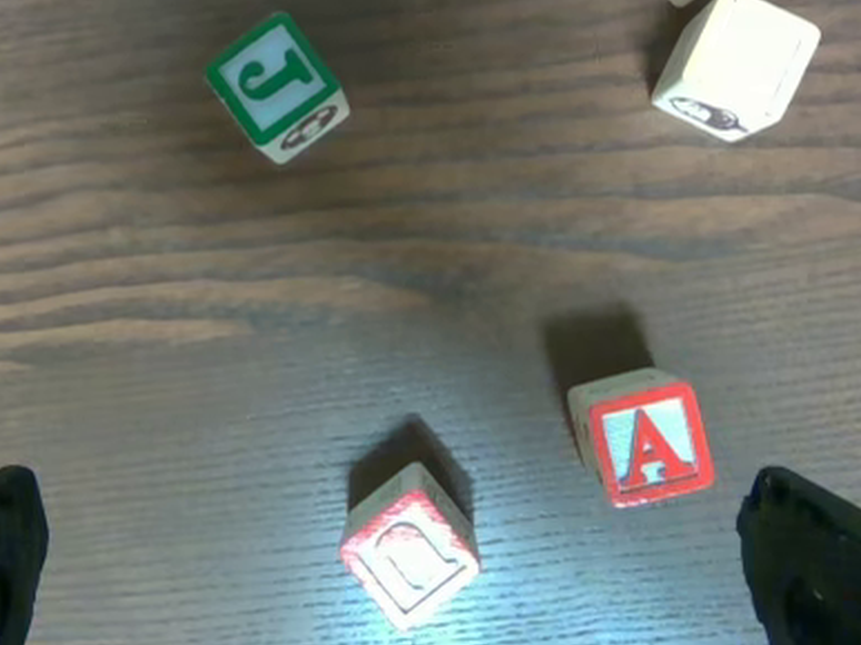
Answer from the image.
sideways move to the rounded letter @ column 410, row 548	Right by 8 millimetres.
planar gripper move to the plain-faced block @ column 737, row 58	Right by 99 millimetres; up by 33 millimetres.
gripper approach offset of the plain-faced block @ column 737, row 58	134 millimetres.
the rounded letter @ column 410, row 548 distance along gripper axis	73 millimetres.
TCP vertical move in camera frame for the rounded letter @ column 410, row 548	Down.
